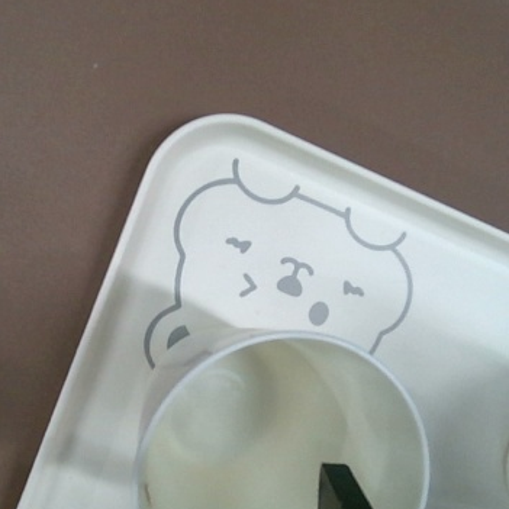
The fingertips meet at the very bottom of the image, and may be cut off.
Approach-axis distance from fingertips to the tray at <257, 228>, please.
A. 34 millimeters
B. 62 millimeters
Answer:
B.
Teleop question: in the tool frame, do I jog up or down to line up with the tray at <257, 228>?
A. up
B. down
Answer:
A.
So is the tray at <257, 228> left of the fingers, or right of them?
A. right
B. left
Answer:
A.
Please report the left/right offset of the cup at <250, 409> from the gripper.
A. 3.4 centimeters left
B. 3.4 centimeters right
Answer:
B.
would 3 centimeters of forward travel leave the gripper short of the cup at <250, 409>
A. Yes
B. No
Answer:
A.
